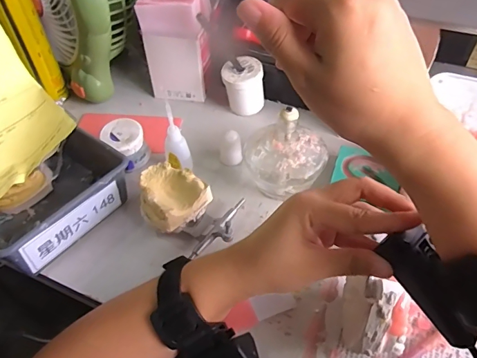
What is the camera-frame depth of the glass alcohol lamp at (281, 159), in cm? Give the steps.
Opposite edges: (258, 188), (319, 136)
True size across the line of sight ≈ 9.0 cm
Size in pixels = √((319 - 258)² + (188 - 136)²) = 80 px
Focal length ≈ 390 px
Distance from the camera = focal length × true size / size in pixels = 390 × 9.0 / 80 = 43.9 cm
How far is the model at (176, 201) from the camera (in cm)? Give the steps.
Opposite edges: (140, 197), (213, 197)
True size across the line of sight ≈ 8.0 cm
Size in pixels = 213 - 140 = 73 px
Distance from the camera = focal length × true size / size in pixels = 390 × 8.0 / 73 = 42.7 cm
